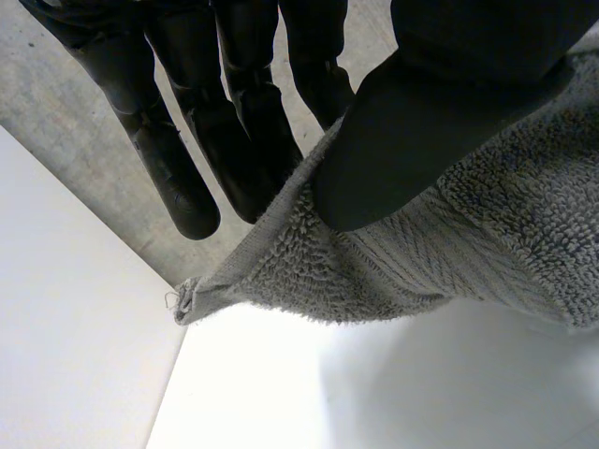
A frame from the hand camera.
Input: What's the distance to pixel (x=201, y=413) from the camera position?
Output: About 13.5in.
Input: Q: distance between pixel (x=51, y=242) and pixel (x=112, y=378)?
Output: About 8.1in.
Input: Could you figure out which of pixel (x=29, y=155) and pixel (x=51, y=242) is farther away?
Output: Pixel (x=29, y=155).
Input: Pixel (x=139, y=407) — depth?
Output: About 16.6in.
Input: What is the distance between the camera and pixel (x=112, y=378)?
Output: About 16.6in.
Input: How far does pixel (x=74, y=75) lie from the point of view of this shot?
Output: About 22.1in.
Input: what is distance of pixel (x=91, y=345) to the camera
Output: About 16.9in.
